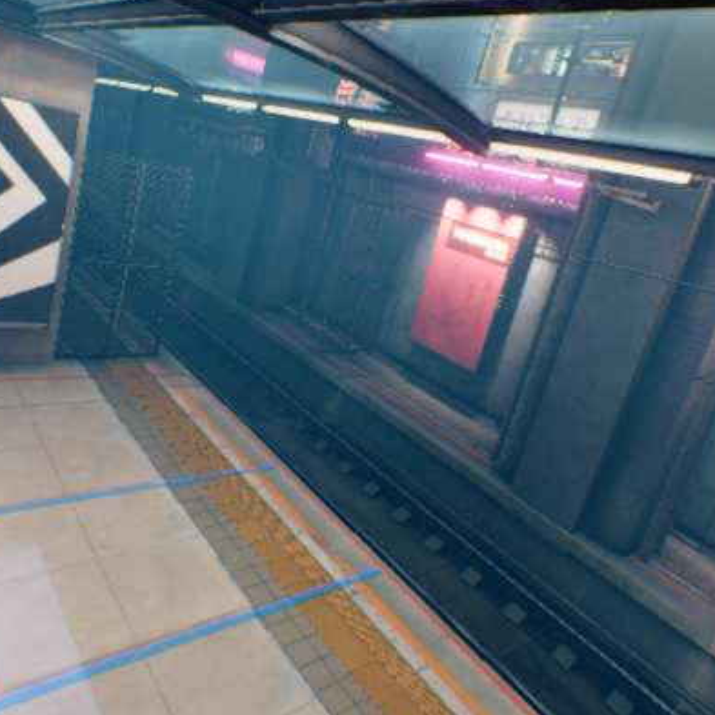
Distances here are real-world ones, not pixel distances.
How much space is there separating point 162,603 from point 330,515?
3.54 metres

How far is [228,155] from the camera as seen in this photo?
1060 inches

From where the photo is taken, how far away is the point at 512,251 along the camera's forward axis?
15348mm

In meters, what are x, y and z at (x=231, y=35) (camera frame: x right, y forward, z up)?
(-7.84, 33.88, 20.16)

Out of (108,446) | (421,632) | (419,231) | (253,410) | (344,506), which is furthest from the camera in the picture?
(419,231)

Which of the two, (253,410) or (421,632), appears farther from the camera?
(253,410)

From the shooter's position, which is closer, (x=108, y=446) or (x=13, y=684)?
(x=13, y=684)

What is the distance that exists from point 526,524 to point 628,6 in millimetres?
12153

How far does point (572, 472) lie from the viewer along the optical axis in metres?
12.3

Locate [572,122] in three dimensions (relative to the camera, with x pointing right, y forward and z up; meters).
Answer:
(10.79, 28.92, 11.98)

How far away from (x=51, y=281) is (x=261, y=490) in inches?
235

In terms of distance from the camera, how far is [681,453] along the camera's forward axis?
11.5 m

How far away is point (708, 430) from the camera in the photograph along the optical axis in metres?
11.7

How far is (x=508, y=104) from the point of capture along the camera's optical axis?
31439 mm

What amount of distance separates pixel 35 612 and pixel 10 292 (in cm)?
655

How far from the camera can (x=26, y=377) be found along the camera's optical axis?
12003 millimetres

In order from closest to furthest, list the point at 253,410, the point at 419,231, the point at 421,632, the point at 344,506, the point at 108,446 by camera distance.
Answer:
the point at 421,632 → the point at 108,446 → the point at 344,506 → the point at 253,410 → the point at 419,231

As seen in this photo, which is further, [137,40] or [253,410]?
[137,40]

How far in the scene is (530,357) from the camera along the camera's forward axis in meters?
13.8

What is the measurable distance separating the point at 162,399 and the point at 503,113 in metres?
26.9

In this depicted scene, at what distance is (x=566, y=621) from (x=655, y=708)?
2132 millimetres

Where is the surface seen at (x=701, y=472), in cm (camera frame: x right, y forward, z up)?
(723, 1314, -231)

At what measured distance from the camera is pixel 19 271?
10898 millimetres
